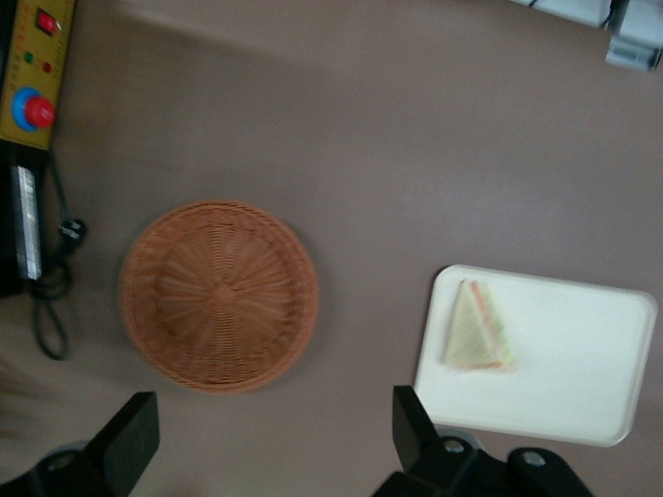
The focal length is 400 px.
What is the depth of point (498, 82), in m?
0.64
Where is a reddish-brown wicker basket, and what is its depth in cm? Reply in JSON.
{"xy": [218, 295], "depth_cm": 64.5}
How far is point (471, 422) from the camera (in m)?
0.68
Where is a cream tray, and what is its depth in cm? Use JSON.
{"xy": [580, 372], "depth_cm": 67.4}
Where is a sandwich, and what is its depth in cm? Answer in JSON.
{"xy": [478, 329], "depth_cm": 66.4}
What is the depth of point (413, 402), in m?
0.14
